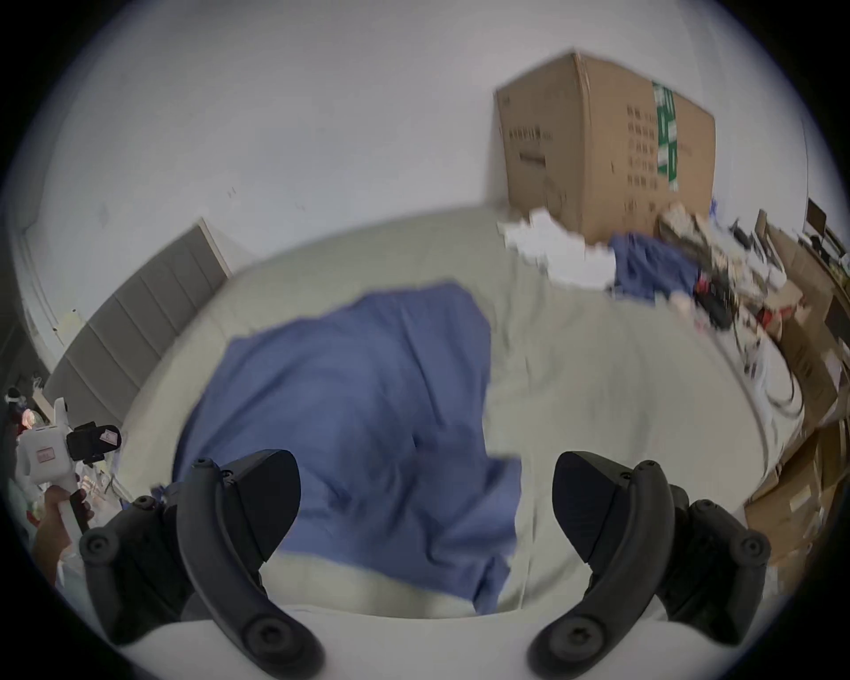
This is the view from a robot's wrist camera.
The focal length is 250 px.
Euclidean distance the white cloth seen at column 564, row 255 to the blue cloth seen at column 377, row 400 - 47.0 cm
